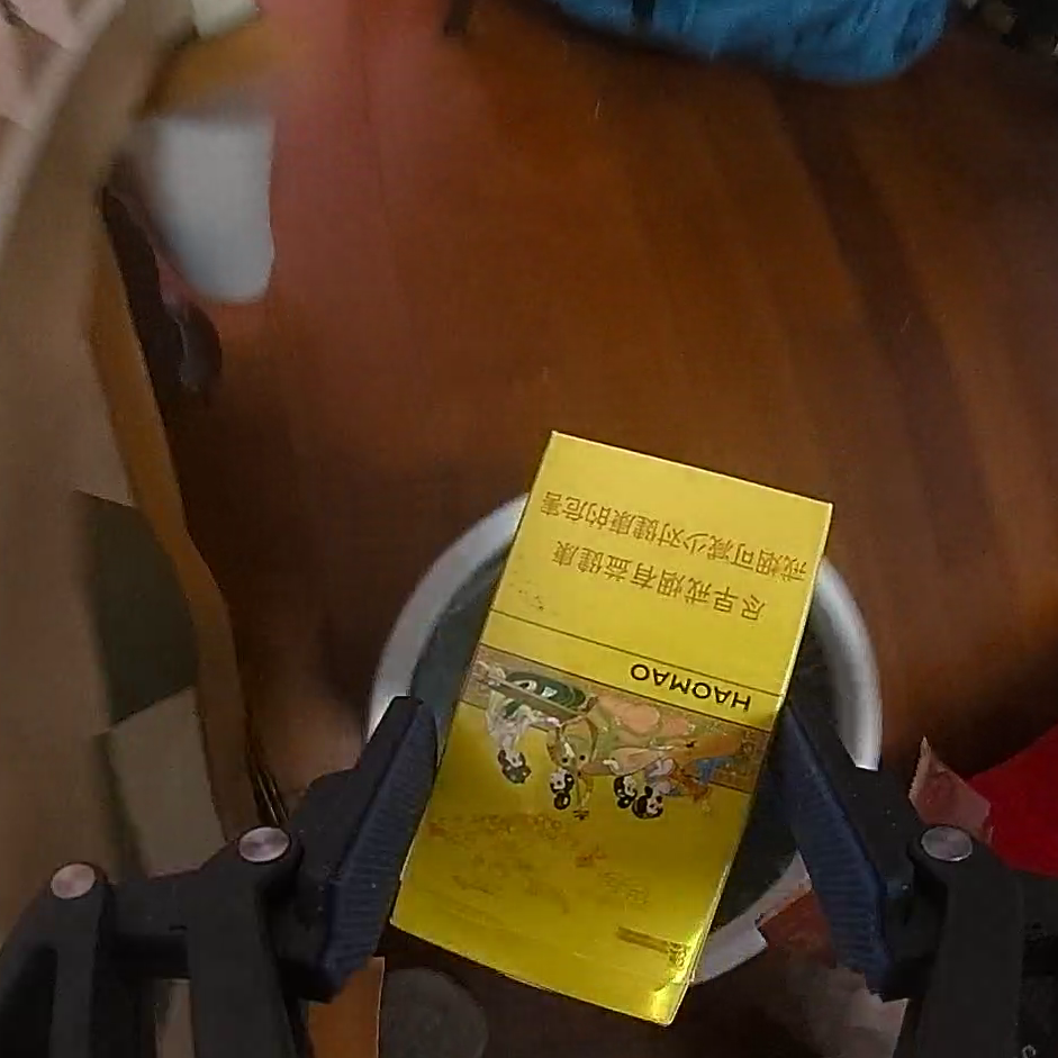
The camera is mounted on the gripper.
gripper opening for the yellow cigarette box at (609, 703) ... 5.3cm
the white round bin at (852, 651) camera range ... 32.7cm
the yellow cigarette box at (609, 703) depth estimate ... 11.2cm
